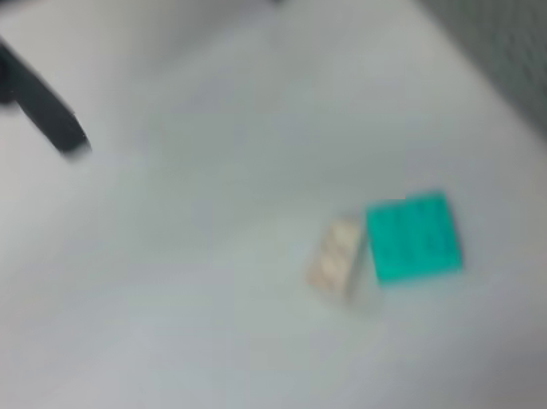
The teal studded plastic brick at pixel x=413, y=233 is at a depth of 313 millimetres.
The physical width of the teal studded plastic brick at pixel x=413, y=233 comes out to 32 millimetres.
